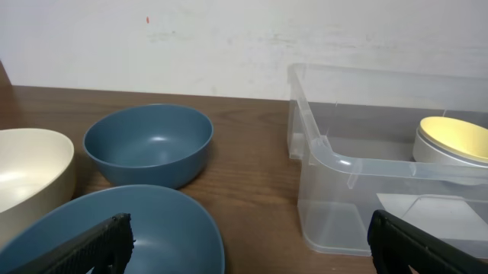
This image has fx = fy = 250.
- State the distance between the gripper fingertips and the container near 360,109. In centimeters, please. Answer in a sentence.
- Right now, the container near 360,109 is 41.1 centimeters from the gripper tips.
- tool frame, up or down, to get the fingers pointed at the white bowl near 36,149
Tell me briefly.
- The gripper should go down.
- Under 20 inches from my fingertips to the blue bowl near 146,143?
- Yes.
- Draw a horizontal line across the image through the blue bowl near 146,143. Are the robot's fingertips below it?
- Yes.
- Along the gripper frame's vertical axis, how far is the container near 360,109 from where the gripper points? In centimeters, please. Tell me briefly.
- It's 7.6 centimeters down.
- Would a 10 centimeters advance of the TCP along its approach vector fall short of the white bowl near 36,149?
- Yes.
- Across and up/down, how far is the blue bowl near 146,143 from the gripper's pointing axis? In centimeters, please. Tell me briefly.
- It's 16.0 centimeters to the left and 11.3 centimeters down.
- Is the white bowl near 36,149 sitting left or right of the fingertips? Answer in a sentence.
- Compared with the jaws, the white bowl near 36,149 is off to the left.
